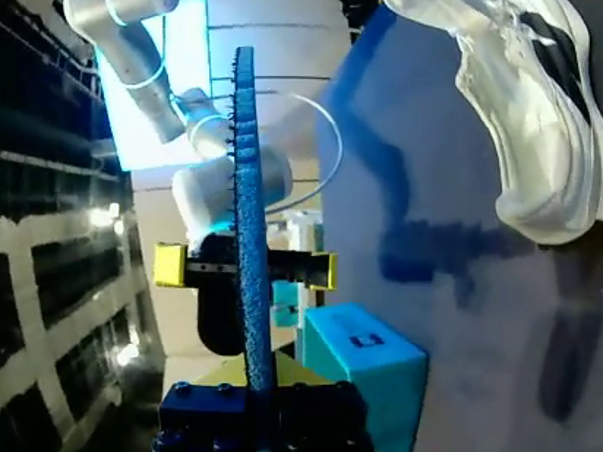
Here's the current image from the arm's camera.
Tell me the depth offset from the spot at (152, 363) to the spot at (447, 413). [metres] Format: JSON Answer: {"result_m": -4.64}
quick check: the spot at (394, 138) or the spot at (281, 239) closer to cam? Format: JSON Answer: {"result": "spot at (394, 138)"}
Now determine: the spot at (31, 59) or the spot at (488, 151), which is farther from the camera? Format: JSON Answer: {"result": "spot at (31, 59)"}
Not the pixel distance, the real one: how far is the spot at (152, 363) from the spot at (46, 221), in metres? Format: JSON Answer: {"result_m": 3.36}
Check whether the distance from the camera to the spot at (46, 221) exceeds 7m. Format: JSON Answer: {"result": false}
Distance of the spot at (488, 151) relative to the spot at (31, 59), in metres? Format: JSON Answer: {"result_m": 4.99}
